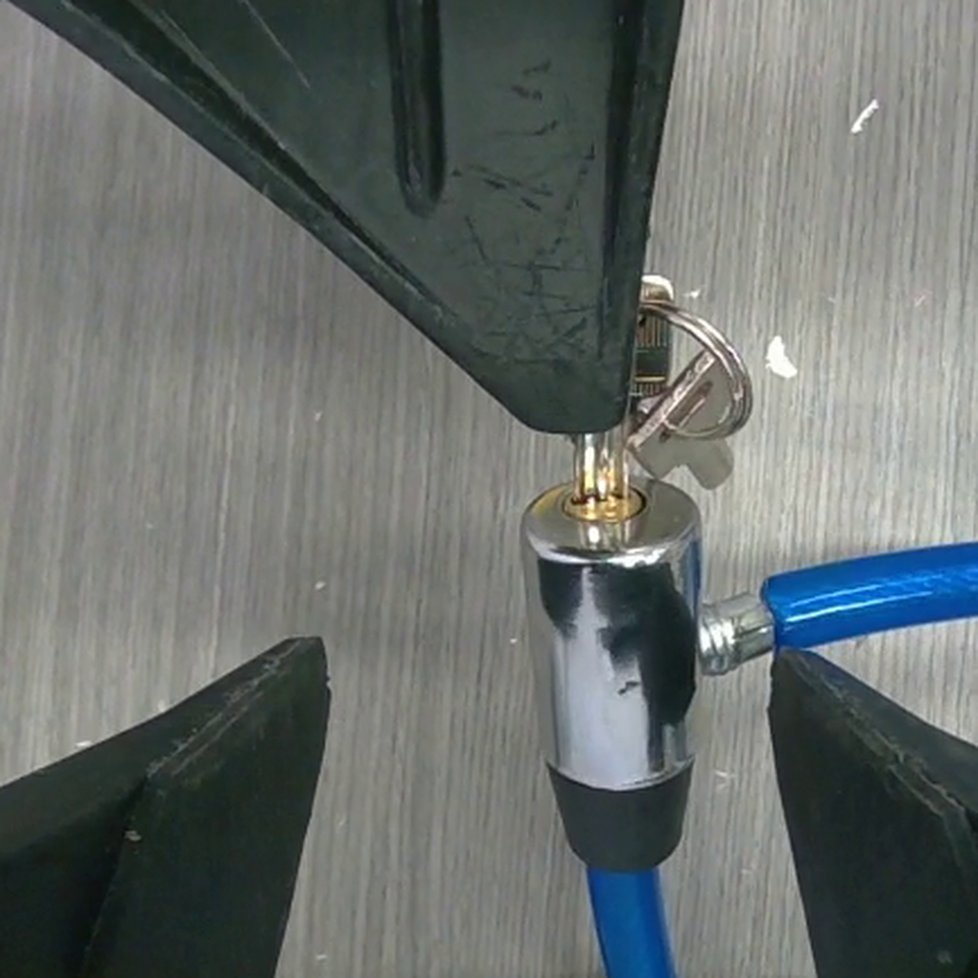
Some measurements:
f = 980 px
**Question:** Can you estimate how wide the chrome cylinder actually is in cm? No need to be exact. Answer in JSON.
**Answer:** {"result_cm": 2}

